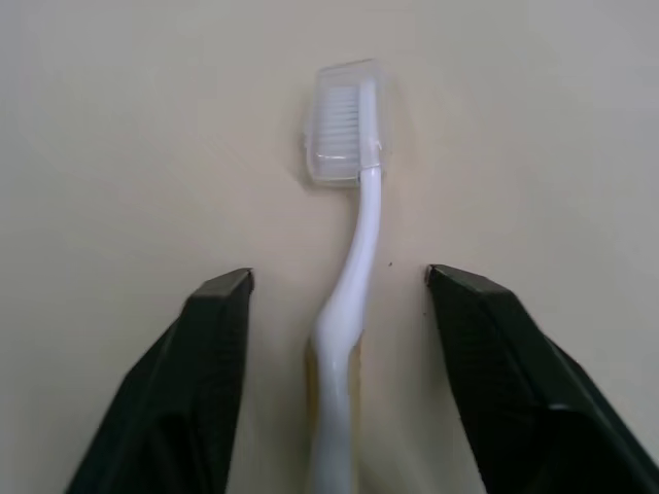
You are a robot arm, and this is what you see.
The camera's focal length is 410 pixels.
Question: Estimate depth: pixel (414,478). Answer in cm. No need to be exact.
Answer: roughly 9 centimeters

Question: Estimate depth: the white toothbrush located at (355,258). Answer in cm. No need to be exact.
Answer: roughly 9 centimeters

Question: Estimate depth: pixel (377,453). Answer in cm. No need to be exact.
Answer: roughly 9 centimeters

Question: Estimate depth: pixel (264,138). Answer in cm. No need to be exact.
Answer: roughly 12 centimeters

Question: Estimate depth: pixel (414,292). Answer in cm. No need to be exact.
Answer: roughly 10 centimeters

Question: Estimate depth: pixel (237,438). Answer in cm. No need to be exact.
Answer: roughly 9 centimeters

